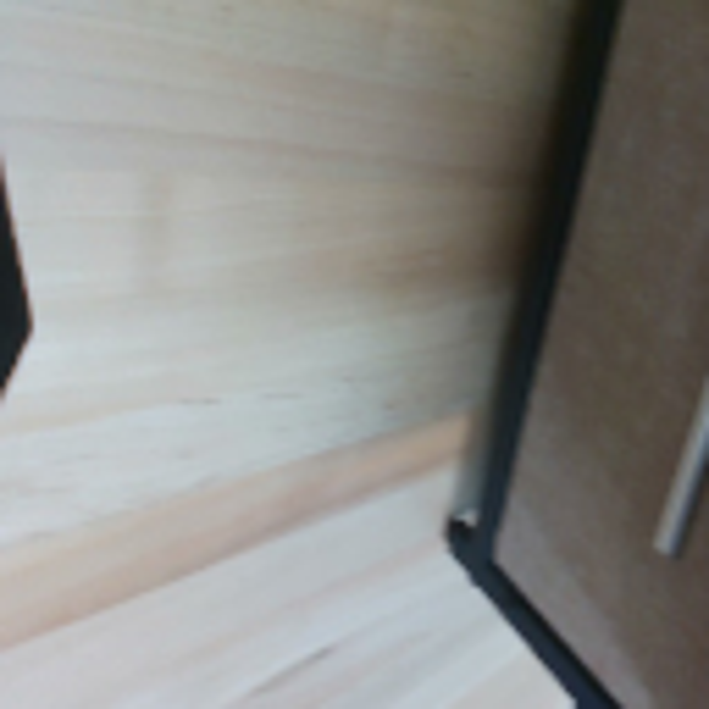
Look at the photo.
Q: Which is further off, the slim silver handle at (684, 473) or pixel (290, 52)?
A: The slim silver handle at (684, 473), it's more distant.
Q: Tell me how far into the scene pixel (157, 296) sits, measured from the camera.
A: Estimated at 25.3 cm.
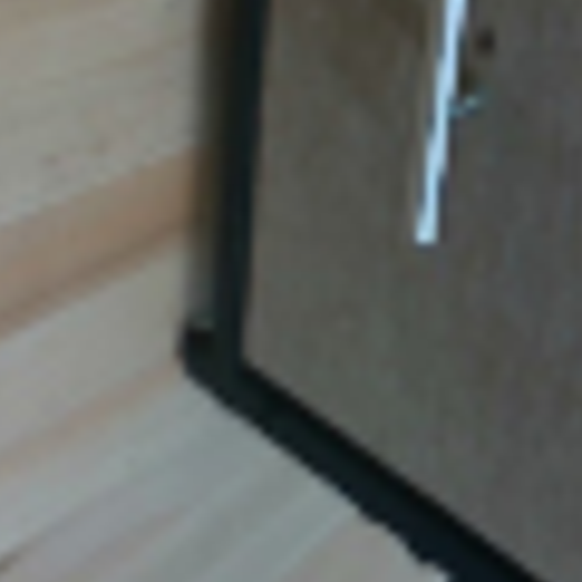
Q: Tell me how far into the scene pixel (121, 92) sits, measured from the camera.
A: Estimated at 47.9 cm.
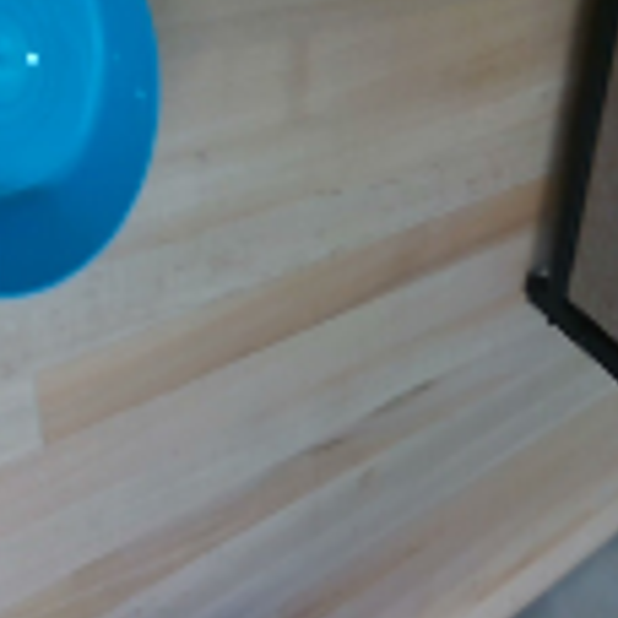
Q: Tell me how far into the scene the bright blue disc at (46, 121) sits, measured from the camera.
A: Estimated at 30.0 cm.
